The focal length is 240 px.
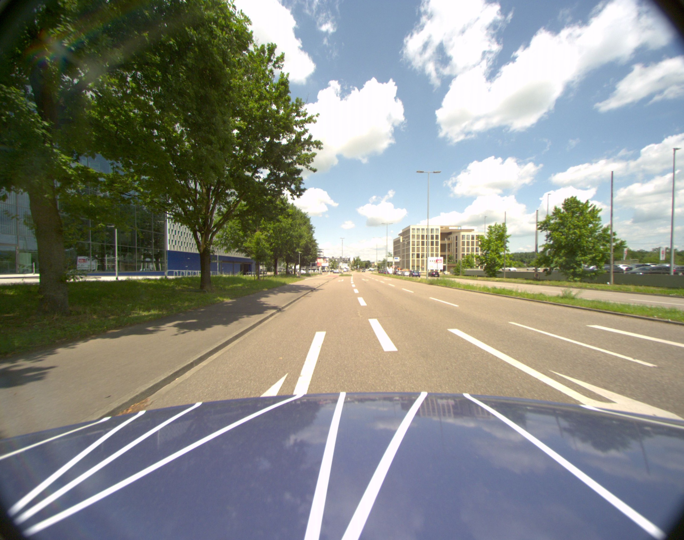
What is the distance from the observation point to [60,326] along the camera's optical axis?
6383 millimetres

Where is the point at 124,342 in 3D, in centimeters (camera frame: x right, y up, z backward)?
(-486, -155, -535)

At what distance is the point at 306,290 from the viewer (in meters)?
19.0

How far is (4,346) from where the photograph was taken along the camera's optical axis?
4872 mm

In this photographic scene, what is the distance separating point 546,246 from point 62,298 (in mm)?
39792

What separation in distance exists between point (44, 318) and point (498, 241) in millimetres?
52167

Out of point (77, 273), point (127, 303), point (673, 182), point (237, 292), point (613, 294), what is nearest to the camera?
point (77, 273)

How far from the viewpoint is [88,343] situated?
520 cm

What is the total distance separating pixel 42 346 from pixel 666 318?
15259 millimetres

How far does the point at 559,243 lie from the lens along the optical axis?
94.7ft

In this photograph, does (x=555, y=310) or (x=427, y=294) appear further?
(x=427, y=294)

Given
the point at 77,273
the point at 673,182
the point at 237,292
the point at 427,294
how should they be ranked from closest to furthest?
the point at 77,273, the point at 427,294, the point at 237,292, the point at 673,182

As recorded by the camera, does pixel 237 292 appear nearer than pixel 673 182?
Yes

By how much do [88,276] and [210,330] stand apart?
4.32 metres

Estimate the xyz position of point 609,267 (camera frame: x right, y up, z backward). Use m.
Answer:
(26.95, 0.54, -24.30)

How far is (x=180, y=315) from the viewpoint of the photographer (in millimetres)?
8192

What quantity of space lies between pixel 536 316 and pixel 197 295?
1534 cm

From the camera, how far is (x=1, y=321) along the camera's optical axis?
664 centimetres

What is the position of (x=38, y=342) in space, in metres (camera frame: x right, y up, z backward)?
(-6.74, -1.54, -5.31)

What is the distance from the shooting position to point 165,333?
6117 millimetres

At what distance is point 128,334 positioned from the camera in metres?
5.96

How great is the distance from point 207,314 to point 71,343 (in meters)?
3.59
